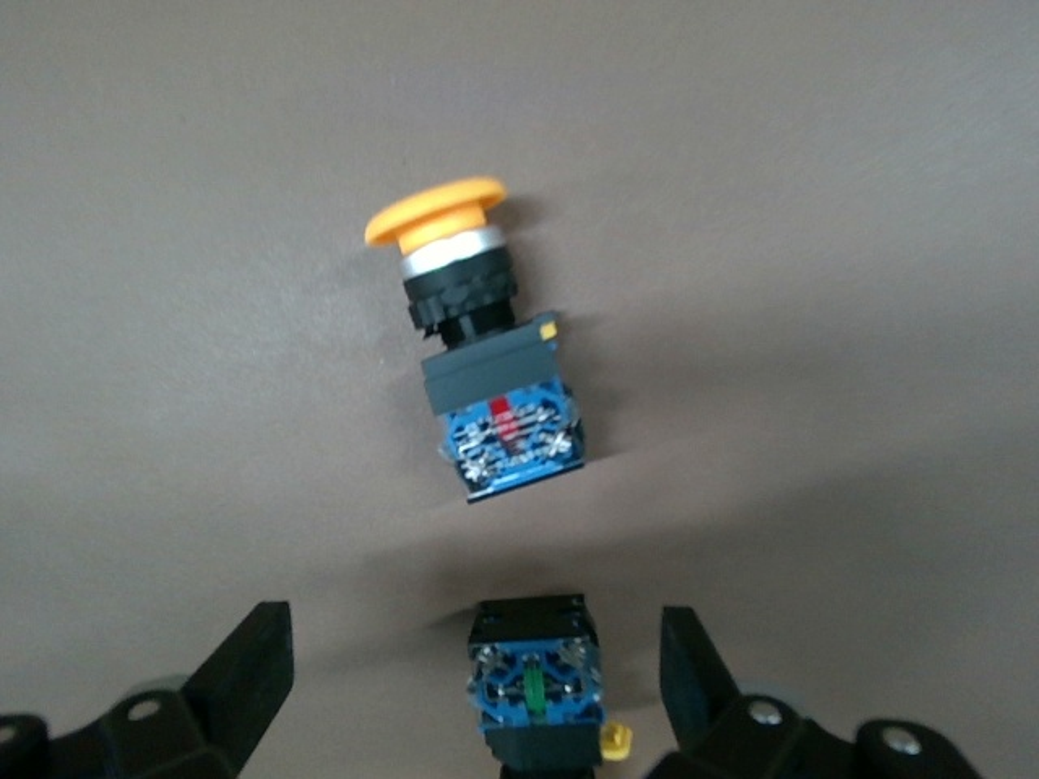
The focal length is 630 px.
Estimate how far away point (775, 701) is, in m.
0.106
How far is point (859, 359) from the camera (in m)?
0.179
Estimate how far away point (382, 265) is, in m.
0.187
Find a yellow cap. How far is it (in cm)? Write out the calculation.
Pixel: (439, 211)
Endpoints: (366, 241), (504, 189)
Apparent size = √((504 - 366)² + (241 - 189)²) = 147 px
True size ≈ 3.7 cm
Depth = focal length × true size / apparent size = 630 × 3.7 / 147 = 15.9 cm
